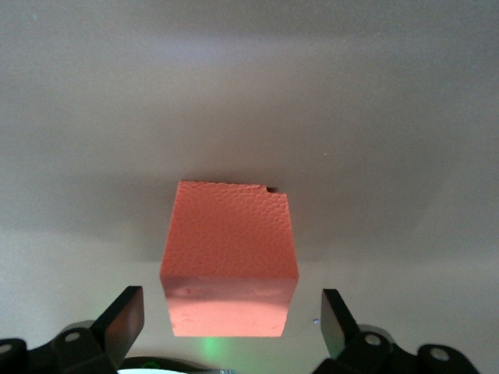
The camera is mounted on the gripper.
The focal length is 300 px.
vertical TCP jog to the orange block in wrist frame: 0.030 m up
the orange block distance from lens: 0.129 m
